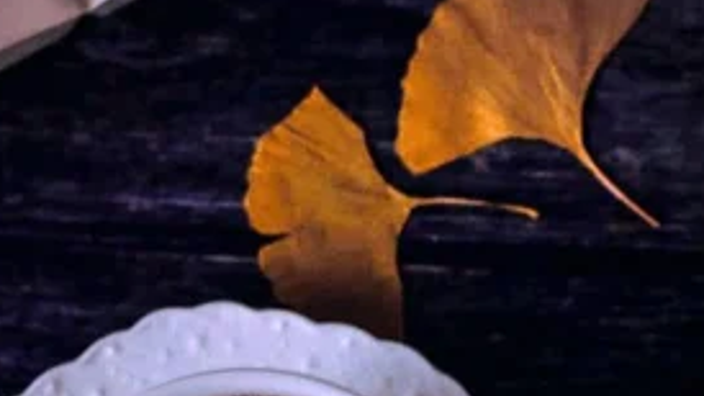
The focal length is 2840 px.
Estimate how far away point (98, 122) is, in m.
0.693
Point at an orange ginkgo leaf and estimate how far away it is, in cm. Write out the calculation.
Location: (330, 219)
Opposite edges: (294, 109), (378, 335)
Span in pixels = sqrt((378 - 294)^2 + (335 - 109)^2) = 241 px
Actual span ≈ 5.8 cm
Distance from the camera = focal length * actual span / span in pixels = 2840 * 5.8 / 241 = 68.3 cm
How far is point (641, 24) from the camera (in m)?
0.692
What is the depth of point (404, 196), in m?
0.686
